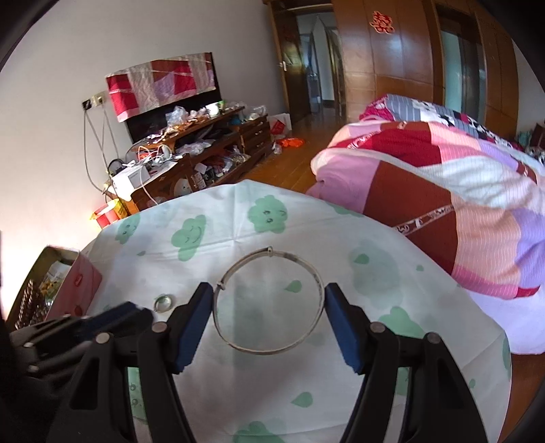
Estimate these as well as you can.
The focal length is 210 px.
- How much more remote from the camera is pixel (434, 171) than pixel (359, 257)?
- Approximately 194mm
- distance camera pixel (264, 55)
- Approximately 1880mm
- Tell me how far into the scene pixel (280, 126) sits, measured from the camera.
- Approximately 2255mm
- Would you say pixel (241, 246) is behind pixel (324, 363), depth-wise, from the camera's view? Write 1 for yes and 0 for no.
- 1
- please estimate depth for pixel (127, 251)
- Approximately 227mm
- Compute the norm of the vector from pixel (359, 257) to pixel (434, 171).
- Approximately 410mm
